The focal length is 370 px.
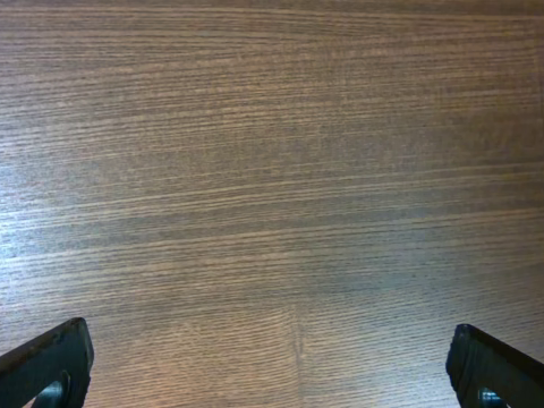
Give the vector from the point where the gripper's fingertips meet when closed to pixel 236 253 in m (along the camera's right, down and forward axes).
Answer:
(-0.021, -0.007, 0.113)

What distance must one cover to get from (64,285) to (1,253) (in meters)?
0.036

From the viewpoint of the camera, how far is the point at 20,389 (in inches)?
2.73

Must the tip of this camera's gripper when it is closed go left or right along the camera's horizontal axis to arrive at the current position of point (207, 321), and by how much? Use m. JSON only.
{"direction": "left", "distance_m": 0.037}

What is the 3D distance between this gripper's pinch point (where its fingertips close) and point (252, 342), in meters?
0.125

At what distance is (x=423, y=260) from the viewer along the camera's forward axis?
22.0 centimetres

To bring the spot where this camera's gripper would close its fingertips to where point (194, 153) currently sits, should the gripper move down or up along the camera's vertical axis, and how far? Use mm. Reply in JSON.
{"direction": "up", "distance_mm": 62}

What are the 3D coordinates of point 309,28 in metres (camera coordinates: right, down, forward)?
(0.022, -0.100, 0.209)

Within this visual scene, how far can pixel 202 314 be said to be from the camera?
0.207m

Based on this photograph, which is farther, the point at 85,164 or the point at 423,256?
the point at 423,256

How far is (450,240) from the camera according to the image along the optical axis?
222 millimetres

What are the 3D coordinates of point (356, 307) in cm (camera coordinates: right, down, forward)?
(5.0, 6.1, 21.7)

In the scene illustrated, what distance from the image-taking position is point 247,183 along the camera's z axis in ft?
0.682

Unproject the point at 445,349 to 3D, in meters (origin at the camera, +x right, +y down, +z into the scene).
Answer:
(0.107, 0.090, 0.224)

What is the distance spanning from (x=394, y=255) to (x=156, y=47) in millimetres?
180

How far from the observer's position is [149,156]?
0.202 metres

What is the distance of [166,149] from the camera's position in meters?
0.202

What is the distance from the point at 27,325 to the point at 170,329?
7.5cm

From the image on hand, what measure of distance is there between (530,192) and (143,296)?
24.2cm

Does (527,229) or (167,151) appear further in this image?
(527,229)

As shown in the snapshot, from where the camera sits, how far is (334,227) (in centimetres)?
21.4

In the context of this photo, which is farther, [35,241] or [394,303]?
[394,303]

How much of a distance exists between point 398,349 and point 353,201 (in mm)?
94

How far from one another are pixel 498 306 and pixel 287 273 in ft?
0.445

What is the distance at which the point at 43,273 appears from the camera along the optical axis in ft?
0.648
